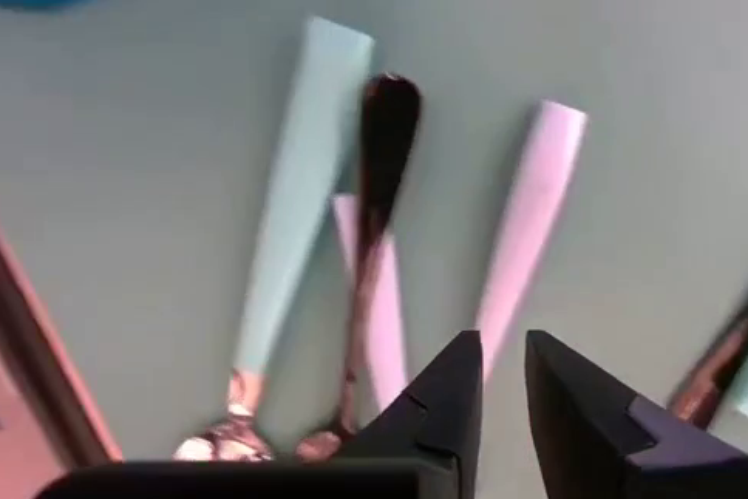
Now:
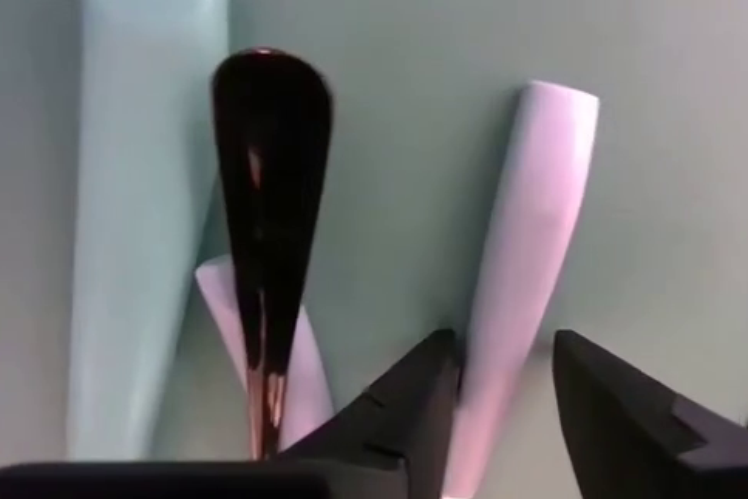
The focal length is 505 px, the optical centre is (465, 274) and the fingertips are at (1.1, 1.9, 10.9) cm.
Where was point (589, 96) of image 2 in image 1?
[582, 112]
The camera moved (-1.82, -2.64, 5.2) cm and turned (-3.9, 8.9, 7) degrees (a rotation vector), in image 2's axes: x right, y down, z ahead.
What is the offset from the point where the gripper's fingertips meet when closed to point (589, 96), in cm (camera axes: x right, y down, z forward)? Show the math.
Same point in image 1: (582, 112)
Lens distortion: small
Without the rotation = (582, 112) rotated by (3.9, -8.9, -7) degrees = (481, 69)
Parallax in x = 481 - 589 = -108 px
Pixels from centre = 481 - 465 = 16 px
Depth = (focal length · move right - pixels from centre · move ahead) / parallax = (505 · (-1.82) - 16 · 5.2) / (-108) = (-919.1 - 83.2) / (-108) = -1002.3 / (-108) = 9.3 cm
Right of the camera = (x - centre x) · depth / focal length = (589 - 465) · 9.3 / 505 = 2.3 cm
Down from the camera = (y - centre y) · depth / focal length = (96 - 274) · 9.3 / 505 = -3.3 cm
From the fingertips = (right, down, depth) - fingertips = (2.3, -3.3, 9.3) - (1.1, 1.9, 10.9) = (1.2, -5.2, -1.6) cm
Would closing now pinch that exact spot? no
